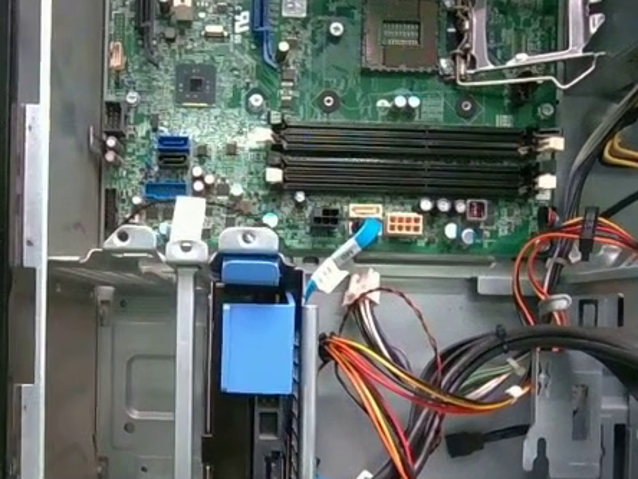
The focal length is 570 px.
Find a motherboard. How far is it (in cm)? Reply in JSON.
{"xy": [295, 98], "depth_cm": 31.0}
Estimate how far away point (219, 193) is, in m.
0.31
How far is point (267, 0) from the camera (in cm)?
30.8
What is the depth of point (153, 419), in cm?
32.6
